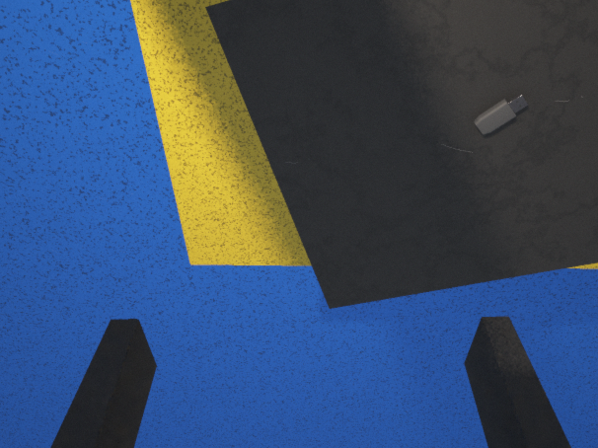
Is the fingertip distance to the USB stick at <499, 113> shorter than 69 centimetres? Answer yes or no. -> Yes.
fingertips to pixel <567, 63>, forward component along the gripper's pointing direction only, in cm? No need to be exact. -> 28 centimetres.
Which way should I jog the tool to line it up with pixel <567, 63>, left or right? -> Right.
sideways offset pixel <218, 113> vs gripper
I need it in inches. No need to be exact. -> 3 inches to the left.
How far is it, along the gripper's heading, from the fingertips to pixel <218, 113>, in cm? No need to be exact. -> 28 centimetres.
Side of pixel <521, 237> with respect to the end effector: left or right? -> Right.
